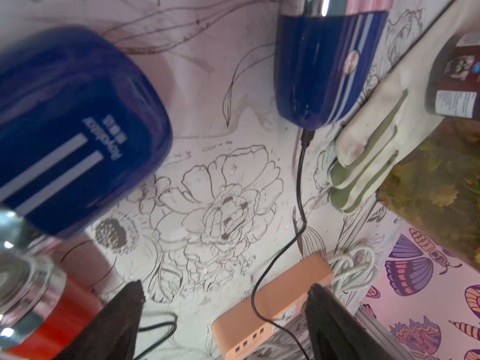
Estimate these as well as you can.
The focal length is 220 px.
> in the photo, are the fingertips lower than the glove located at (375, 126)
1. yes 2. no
1. yes
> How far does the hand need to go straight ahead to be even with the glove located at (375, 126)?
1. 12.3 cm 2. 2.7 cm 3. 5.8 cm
1. 12.3 cm
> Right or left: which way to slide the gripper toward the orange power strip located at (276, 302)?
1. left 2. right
2. right
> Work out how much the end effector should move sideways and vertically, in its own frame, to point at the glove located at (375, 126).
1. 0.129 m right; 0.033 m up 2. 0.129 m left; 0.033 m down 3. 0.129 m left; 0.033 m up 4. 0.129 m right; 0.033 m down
1. 0.129 m right; 0.033 m up
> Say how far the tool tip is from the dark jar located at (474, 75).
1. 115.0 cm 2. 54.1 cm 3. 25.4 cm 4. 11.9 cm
3. 25.4 cm
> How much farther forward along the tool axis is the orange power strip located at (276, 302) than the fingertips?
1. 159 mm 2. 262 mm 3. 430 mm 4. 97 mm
4. 97 mm
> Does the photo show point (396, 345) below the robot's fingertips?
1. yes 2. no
1. yes
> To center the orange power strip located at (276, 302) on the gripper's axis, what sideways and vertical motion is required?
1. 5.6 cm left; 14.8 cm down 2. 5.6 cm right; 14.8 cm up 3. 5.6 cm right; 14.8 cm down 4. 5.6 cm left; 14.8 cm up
3. 5.6 cm right; 14.8 cm down
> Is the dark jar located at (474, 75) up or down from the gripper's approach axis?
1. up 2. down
1. up
